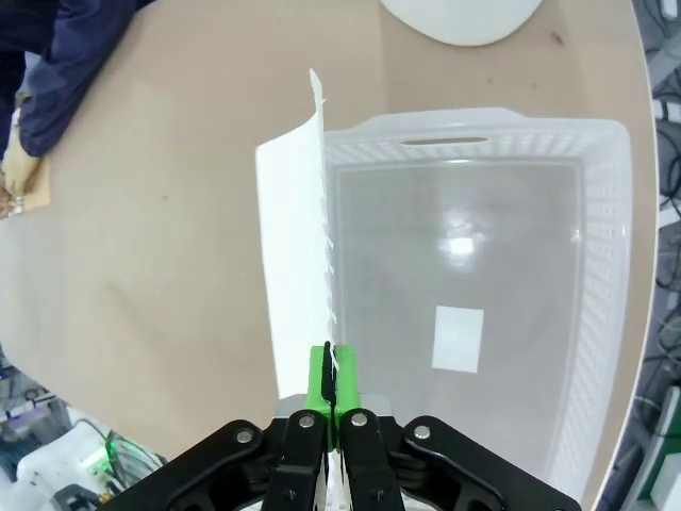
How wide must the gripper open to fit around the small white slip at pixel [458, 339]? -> 0.035 meters
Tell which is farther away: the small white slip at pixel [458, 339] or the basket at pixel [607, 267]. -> the small white slip
